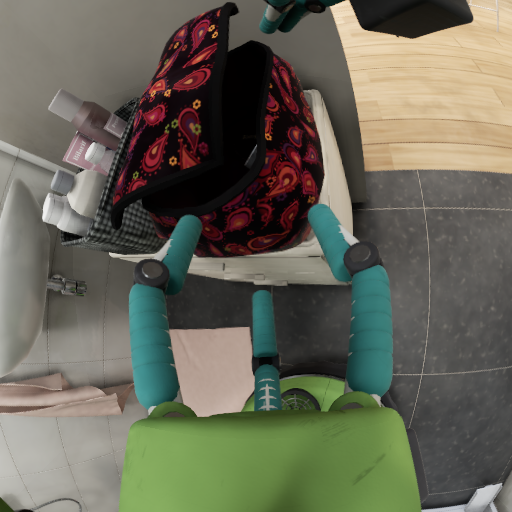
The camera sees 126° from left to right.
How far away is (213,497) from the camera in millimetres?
21

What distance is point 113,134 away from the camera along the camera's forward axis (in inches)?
12.40

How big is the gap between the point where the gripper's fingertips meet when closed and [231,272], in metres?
0.473

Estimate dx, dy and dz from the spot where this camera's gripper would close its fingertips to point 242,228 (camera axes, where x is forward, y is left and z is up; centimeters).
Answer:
(6.4, 1.2, 2.4)

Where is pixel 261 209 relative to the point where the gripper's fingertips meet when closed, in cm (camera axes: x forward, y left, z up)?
(5.0, -0.3, 3.8)

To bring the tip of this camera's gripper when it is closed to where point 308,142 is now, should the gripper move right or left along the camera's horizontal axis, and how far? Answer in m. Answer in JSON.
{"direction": "right", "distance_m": 0.051}

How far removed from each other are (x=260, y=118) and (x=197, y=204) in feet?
0.611

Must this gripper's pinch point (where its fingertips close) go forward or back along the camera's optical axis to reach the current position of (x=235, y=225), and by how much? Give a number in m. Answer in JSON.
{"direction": "forward", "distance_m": 0.061}

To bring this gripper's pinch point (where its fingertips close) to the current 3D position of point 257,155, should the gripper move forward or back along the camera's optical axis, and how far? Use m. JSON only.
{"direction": "forward", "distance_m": 0.026}

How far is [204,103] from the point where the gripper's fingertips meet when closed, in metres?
0.117

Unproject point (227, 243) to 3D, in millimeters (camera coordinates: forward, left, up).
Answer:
(221, 27, 12)

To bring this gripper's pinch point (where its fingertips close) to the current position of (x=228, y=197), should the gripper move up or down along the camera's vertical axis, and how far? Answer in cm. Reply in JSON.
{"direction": "up", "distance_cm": 4.1}

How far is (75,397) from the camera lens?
63.4 cm

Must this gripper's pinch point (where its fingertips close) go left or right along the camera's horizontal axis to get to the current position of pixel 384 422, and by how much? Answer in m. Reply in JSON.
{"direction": "right", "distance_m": 0.025}

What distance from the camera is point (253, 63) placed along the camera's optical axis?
23.3 cm

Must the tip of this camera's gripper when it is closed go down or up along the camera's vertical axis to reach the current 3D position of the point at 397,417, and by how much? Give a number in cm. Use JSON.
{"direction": "down", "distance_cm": 3.5}

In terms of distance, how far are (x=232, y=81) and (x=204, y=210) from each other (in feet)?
0.810

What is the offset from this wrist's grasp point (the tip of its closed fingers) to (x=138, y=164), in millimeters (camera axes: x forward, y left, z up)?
(32, 96, 75)

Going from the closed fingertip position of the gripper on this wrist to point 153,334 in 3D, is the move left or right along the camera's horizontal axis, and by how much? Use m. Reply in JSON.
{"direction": "left", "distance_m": 0.032}

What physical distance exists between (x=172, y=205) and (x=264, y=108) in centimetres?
16.5
